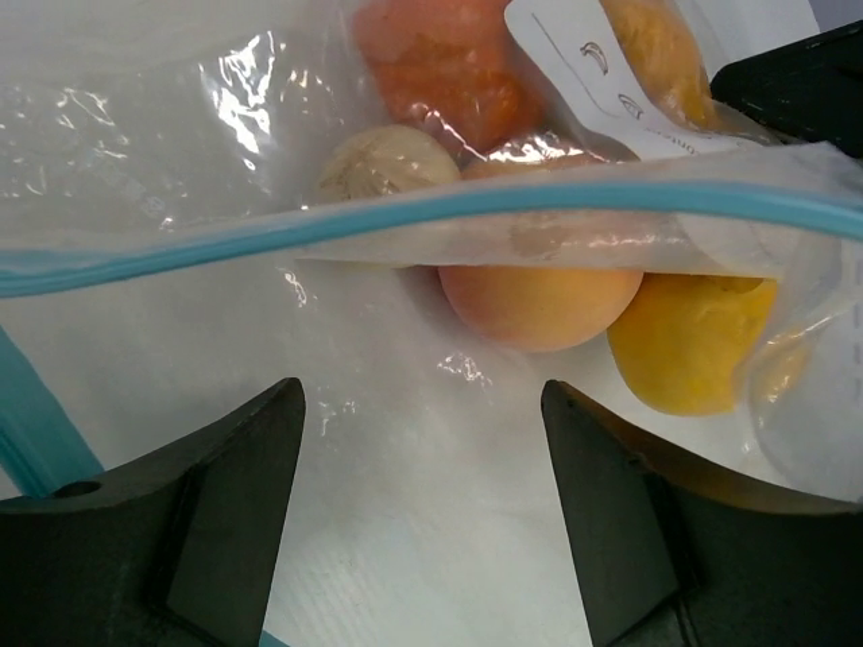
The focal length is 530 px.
Input: In pixel coordinates, is x of the orange ball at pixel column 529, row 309 minus x of the teal zip strip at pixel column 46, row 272 negative or positive? Return JSON.
Output: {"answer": "positive"}
Input: Pushing it toward the image centre, which direction does the teal zip strip go: left or right? Return JSON.
Output: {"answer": "right"}
